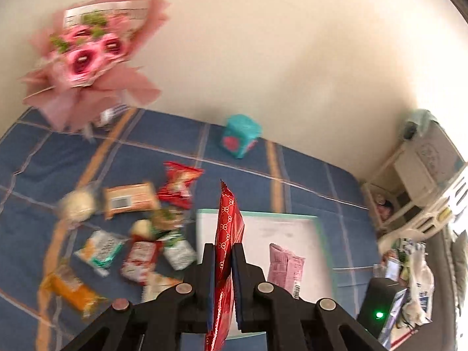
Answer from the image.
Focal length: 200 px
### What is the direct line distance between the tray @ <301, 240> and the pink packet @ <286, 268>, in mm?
About 194 mm.

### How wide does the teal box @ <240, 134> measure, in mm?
About 83 mm.

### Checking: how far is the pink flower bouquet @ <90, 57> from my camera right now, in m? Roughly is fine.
About 0.25 m.

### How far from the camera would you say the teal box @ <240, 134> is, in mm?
About 451 mm.

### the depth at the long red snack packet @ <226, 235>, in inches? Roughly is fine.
About 4 in.

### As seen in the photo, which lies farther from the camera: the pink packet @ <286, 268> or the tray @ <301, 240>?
The tray.

